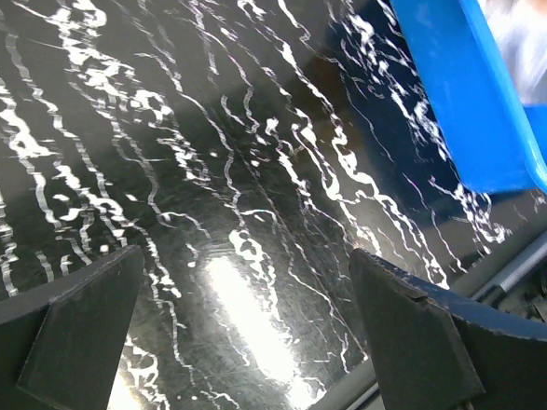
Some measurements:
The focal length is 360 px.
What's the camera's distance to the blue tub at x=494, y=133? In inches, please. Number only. 15.6
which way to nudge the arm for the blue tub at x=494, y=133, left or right right
